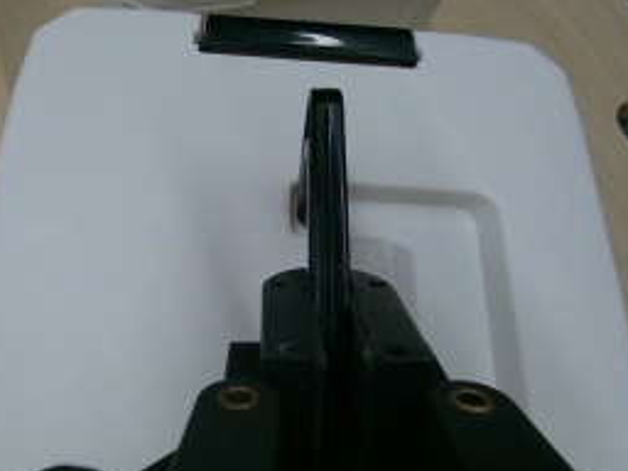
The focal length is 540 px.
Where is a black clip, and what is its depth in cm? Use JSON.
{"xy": [307, 40], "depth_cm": 14.5}
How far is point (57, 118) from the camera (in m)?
0.133
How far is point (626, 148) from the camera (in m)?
0.388
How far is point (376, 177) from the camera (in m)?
0.138
